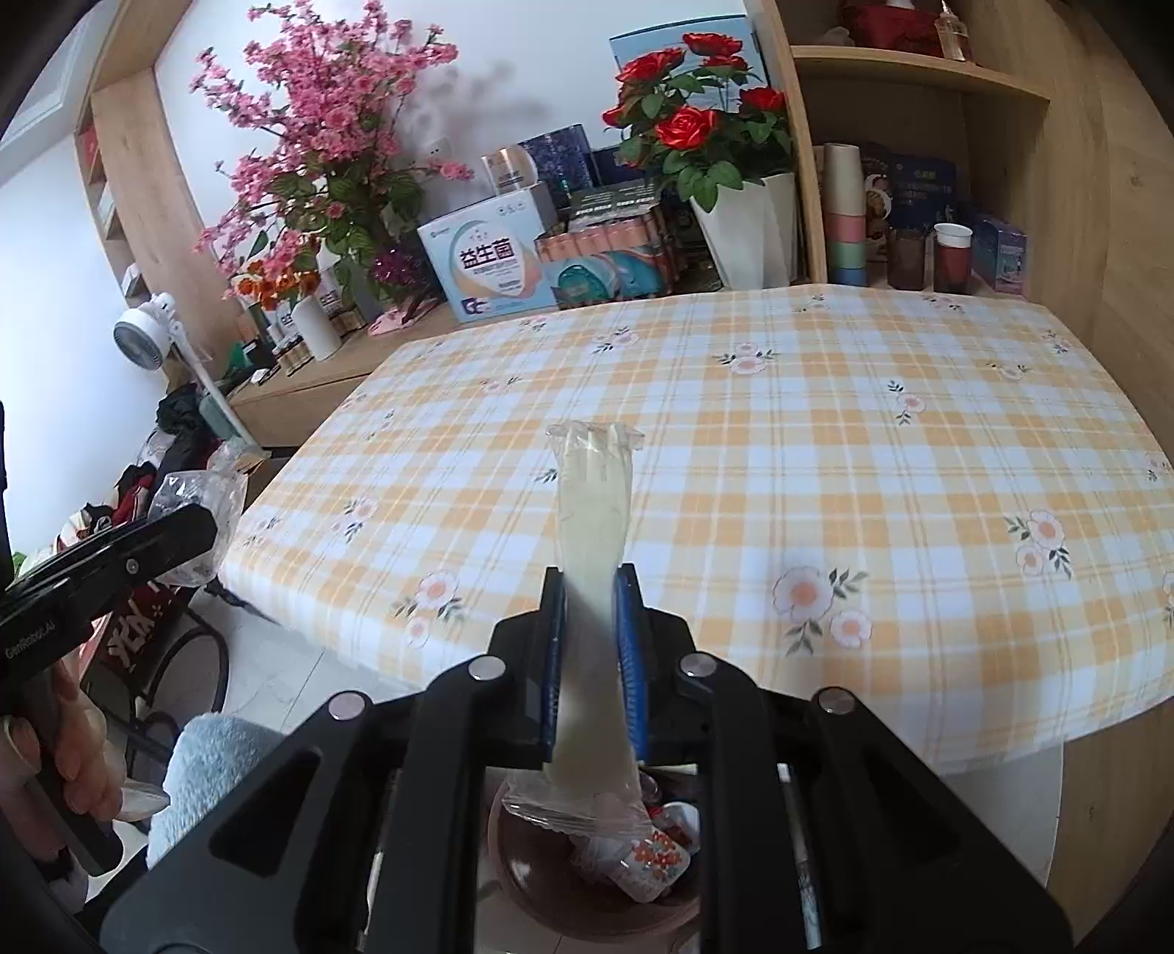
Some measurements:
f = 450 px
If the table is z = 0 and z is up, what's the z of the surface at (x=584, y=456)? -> 16.1 centimetres.
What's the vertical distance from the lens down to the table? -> 25.0 centimetres.
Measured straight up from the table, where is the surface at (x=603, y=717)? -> 13.6 centimetres.
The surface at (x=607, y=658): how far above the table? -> 14.1 centimetres.
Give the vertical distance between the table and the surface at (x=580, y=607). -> 14.9 centimetres.
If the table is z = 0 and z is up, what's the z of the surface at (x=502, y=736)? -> 18.1 centimetres.
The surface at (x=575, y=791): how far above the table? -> 13.0 centimetres.
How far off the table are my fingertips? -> 14.1 centimetres.
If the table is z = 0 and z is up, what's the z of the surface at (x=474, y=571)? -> 0.0 centimetres.
